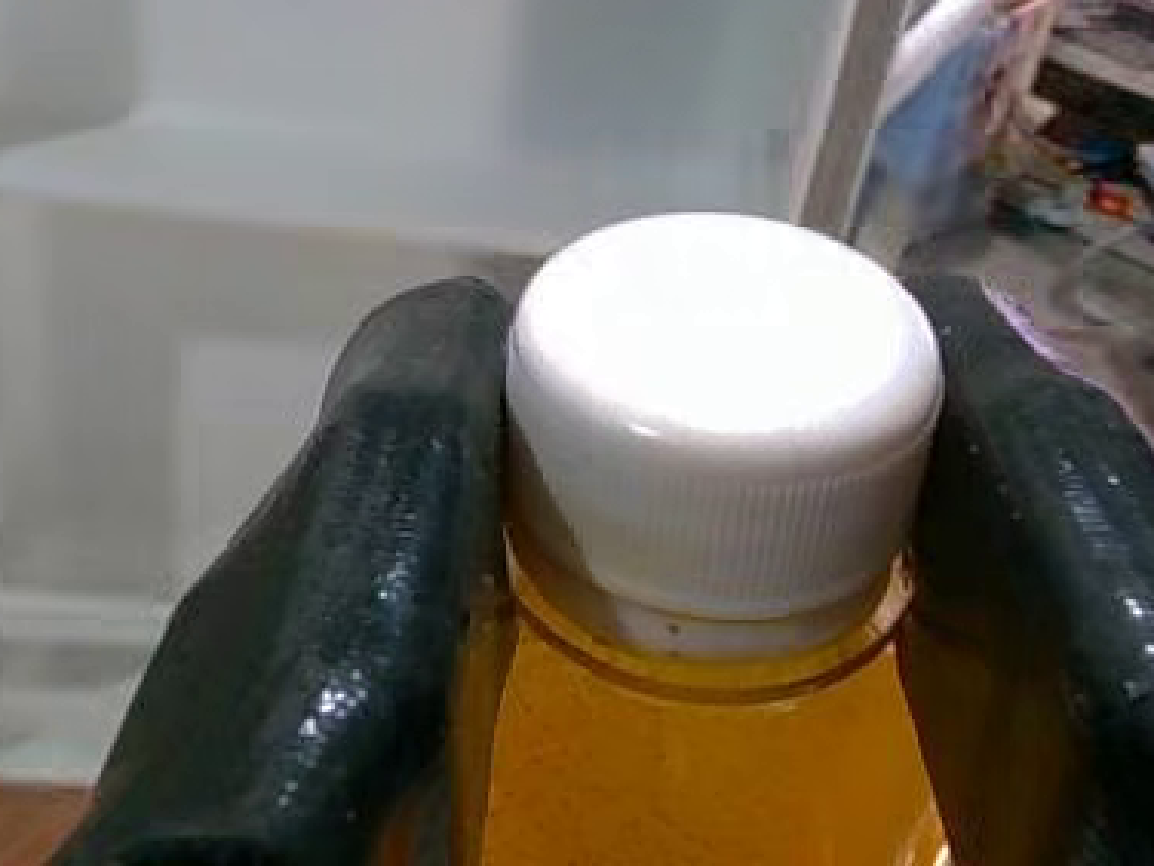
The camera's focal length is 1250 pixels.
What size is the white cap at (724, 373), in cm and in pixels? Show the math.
Actual span ≈ 3.1 cm
Edge pixels: (724, 216), (724, 655)
Span in the image = 655 − 216 = 439 px
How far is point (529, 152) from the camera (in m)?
0.545
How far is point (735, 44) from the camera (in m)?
0.516
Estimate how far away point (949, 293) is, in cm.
9.1
